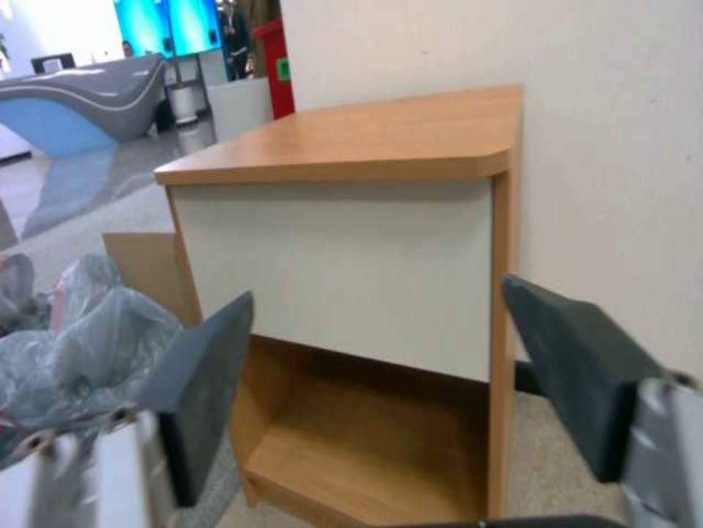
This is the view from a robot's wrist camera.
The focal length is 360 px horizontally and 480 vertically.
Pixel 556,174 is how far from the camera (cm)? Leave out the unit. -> 58.2
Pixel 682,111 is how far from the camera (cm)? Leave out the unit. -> 49.3
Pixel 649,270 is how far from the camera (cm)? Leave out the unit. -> 57.5
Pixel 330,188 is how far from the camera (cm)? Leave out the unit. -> 33.6
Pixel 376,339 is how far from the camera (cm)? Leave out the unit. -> 38.2
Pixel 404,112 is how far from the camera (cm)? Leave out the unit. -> 47.6
